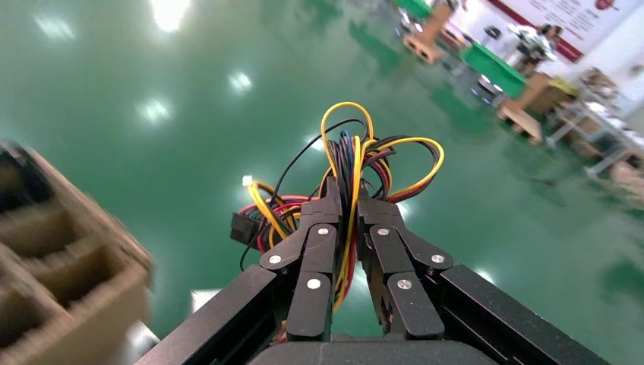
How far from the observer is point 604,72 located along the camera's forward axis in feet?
21.42

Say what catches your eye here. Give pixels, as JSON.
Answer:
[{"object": "carton", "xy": [64, 282]}, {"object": "wires", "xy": [353, 163]}]

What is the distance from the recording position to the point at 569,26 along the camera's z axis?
6.46 m

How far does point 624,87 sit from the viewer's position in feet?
21.07

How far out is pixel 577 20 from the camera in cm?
638.1
